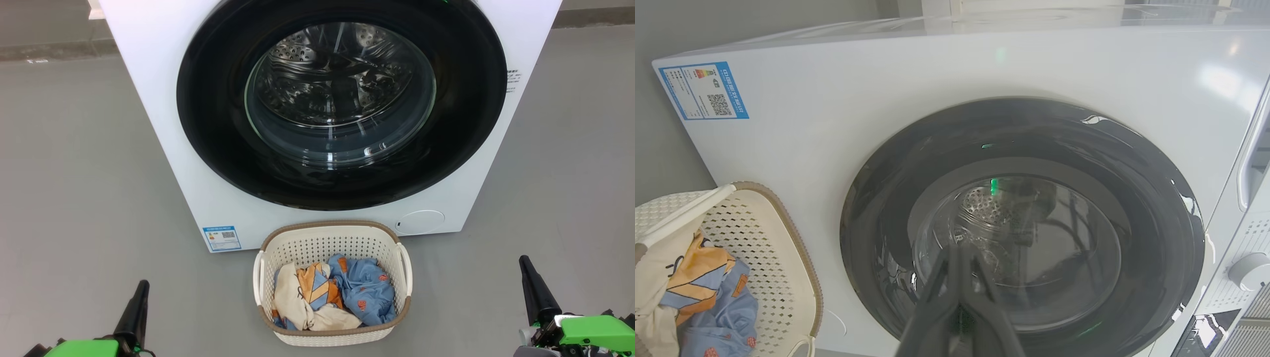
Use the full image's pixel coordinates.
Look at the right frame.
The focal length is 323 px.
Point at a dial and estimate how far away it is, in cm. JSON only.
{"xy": [1252, 271], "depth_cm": 38.4}
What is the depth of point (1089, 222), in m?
0.423
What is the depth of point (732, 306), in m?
0.446
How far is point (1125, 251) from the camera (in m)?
0.418
